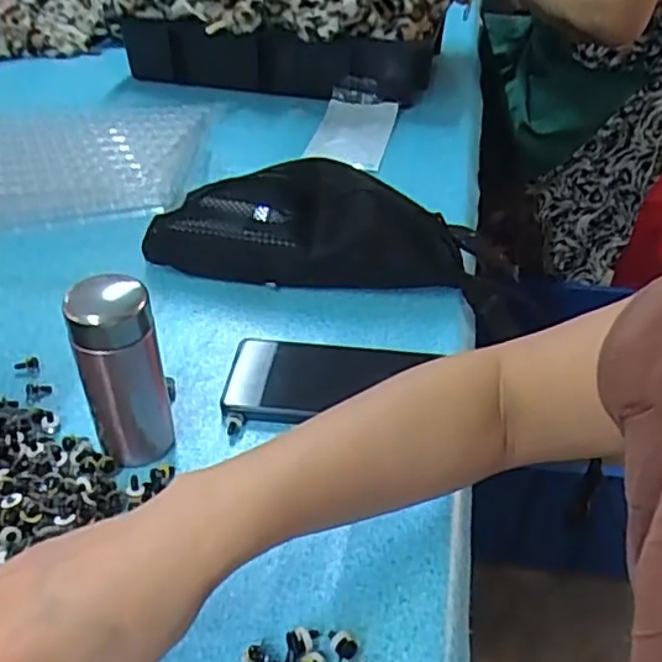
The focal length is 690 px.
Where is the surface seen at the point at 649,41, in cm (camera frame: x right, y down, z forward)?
(58.0, -52.8, 126.3)

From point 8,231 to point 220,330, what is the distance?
0.696 feet

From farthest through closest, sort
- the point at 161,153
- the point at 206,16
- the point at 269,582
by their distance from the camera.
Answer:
the point at 206,16
the point at 161,153
the point at 269,582

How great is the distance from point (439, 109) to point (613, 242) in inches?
21.92

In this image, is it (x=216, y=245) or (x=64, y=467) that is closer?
(x=64, y=467)

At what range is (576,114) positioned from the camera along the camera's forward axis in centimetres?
133.7

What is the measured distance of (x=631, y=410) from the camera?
0.324 m

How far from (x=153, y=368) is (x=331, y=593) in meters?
0.177

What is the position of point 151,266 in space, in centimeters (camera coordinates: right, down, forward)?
(-16.3, -5.9, 62.7)

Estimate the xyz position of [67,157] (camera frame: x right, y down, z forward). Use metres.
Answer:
(-0.252, -0.166, 0.662)

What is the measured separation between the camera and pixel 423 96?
1.059m

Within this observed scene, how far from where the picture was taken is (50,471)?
17.33 inches

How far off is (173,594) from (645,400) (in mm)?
227

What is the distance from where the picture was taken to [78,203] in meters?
0.605

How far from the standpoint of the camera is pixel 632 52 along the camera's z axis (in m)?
1.266

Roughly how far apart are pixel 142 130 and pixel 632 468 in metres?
0.595

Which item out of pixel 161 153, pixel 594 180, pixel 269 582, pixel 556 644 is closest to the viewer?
pixel 269 582

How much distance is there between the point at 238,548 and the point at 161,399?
6.87 inches

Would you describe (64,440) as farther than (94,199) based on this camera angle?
No

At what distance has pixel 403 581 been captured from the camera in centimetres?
40.6

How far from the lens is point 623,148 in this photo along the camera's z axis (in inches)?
53.38

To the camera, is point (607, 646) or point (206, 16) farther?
point (607, 646)

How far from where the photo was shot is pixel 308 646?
1.208 ft
